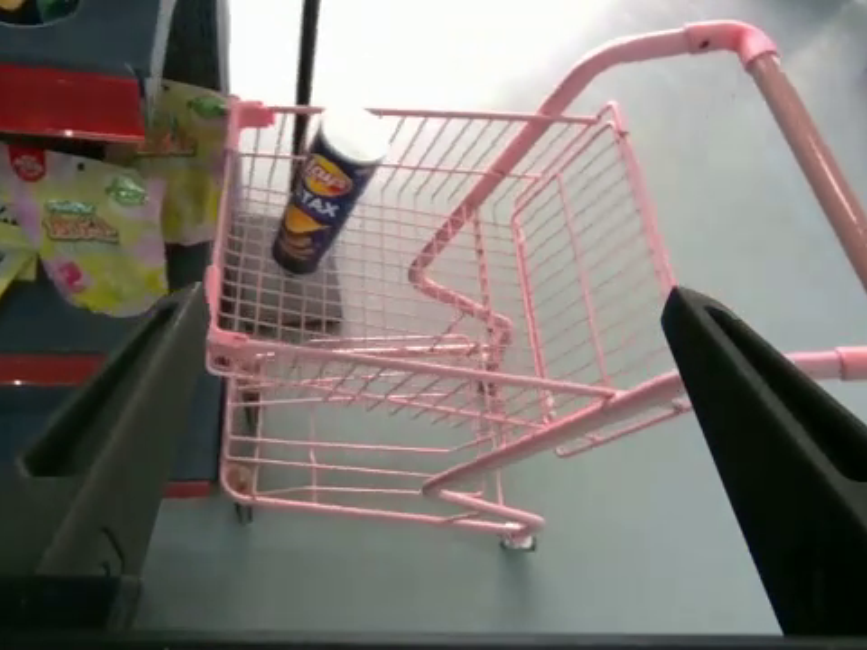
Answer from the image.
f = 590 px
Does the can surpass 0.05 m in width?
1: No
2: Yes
2

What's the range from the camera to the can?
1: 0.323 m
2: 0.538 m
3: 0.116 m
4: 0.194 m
2

